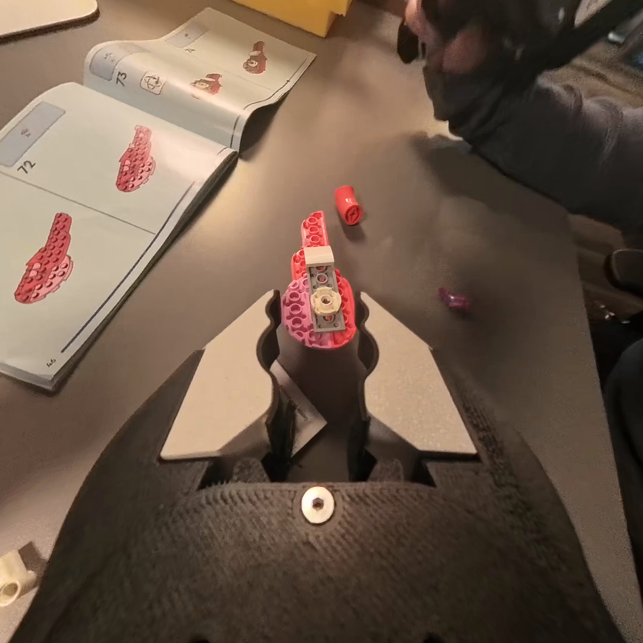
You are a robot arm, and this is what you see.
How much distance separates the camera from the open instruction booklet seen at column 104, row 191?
Somewhere near 6.8in.
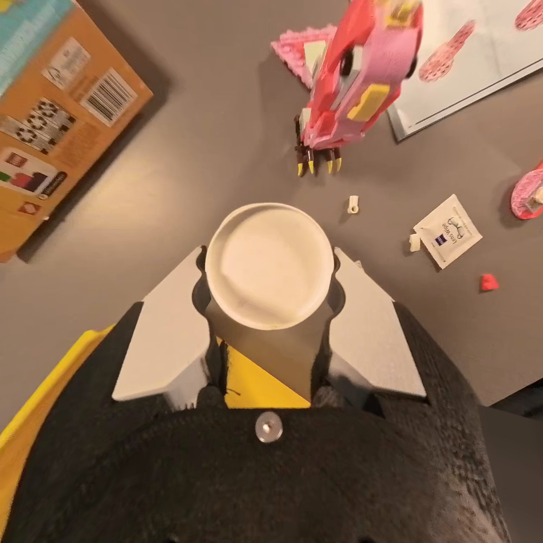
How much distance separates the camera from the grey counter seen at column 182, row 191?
Somewhere near 8.1in.
